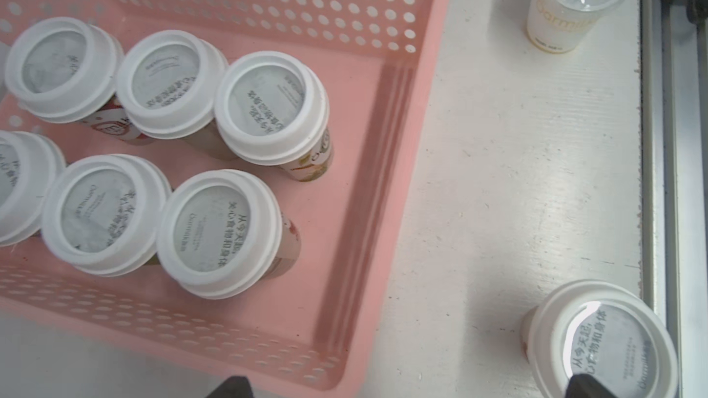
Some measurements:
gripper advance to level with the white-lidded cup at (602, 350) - 6.0 centimetres
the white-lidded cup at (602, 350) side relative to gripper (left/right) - right
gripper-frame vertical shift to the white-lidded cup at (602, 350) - down by 6.0 centimetres
